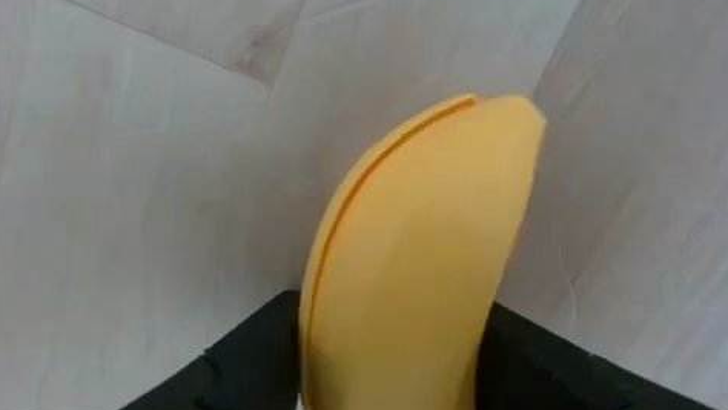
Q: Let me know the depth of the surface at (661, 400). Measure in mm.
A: 62 mm.
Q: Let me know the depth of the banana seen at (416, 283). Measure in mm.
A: 70 mm.
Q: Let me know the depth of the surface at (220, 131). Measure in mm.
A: 92 mm.
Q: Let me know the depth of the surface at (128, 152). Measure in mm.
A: 93 mm.
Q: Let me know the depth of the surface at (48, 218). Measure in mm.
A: 95 mm.
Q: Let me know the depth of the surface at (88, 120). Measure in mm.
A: 91 mm.
